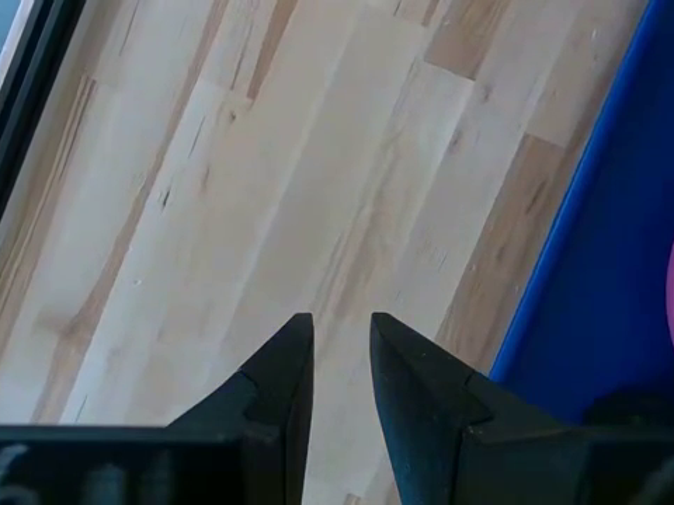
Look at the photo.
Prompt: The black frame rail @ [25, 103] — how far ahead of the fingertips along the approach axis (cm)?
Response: 24.0

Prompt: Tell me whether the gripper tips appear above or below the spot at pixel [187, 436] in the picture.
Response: above

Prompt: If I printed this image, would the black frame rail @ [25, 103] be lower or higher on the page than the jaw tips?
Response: higher

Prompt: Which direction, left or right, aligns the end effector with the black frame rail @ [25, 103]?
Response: left

